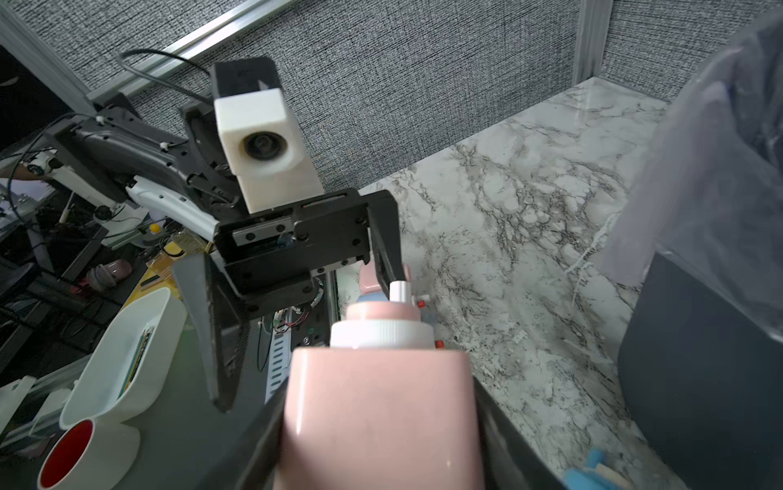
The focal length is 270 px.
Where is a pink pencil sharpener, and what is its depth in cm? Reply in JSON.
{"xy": [382, 419], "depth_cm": 7.2}
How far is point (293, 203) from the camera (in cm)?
18.9
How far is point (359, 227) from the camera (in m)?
0.197
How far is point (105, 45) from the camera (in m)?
0.498
